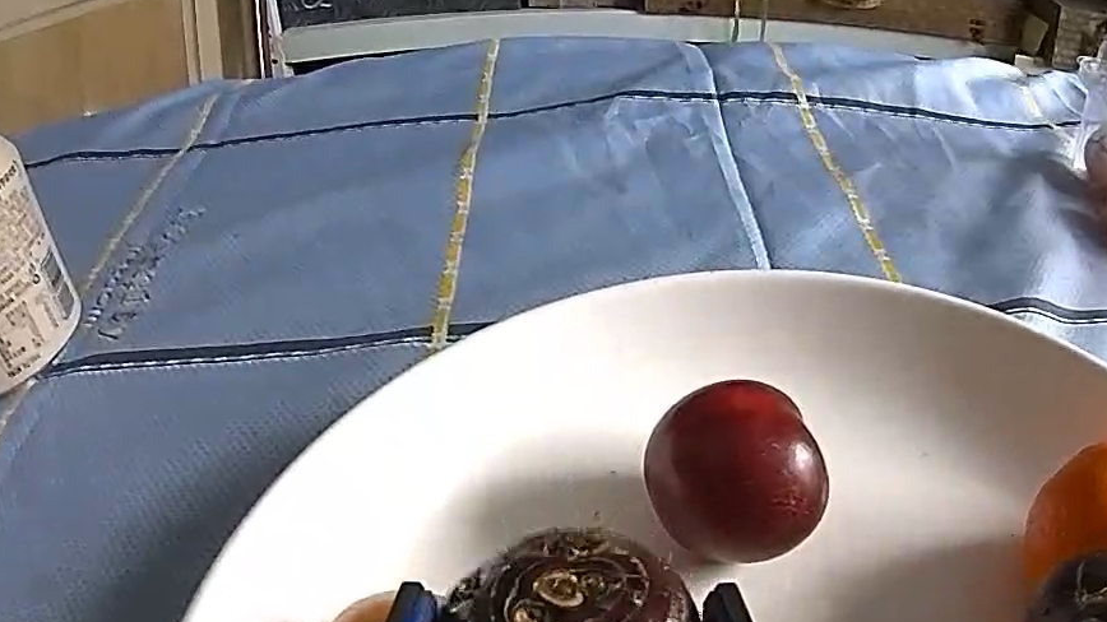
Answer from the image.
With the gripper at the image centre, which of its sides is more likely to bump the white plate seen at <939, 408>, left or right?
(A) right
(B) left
A
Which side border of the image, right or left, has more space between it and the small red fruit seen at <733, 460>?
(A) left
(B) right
A
